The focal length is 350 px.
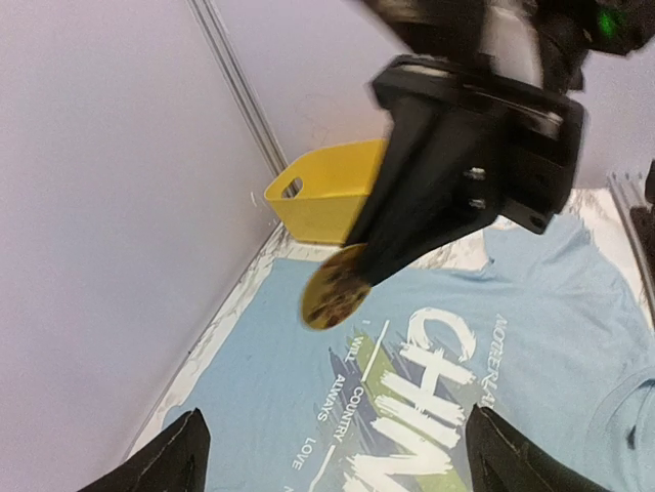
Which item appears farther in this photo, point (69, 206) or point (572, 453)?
point (69, 206)

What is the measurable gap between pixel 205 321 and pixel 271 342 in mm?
180

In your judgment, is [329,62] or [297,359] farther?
[329,62]

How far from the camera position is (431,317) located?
44.8 centimetres

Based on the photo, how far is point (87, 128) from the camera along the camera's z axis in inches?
16.82

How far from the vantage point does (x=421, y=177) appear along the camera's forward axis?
0.413ft

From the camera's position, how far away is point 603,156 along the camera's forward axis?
1.645 feet

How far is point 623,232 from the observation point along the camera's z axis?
40.6cm

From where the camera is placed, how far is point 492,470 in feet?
0.249

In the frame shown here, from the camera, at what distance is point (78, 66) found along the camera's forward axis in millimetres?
395

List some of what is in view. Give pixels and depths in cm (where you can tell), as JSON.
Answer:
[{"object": "yellow bin", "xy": [328, 195]}, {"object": "brooch", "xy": [337, 289], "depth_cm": 14.0}]

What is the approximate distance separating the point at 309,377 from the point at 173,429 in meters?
0.388

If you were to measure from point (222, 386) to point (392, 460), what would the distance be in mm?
284

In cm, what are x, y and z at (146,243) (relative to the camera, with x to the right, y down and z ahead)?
(-32.0, -1.7, 53.2)

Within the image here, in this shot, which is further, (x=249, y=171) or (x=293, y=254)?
(x=249, y=171)

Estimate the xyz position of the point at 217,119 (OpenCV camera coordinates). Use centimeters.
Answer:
(-24.6, -28.3, 66.6)

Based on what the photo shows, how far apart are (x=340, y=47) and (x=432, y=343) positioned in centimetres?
54.1

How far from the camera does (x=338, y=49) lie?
58.2 cm
